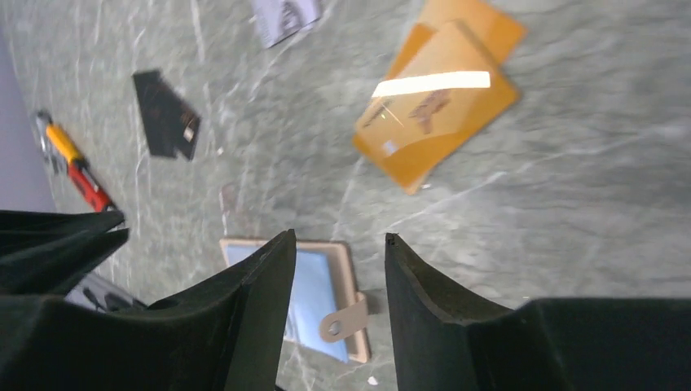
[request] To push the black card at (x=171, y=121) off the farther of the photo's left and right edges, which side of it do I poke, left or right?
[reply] left
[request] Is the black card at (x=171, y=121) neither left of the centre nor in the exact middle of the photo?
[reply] no
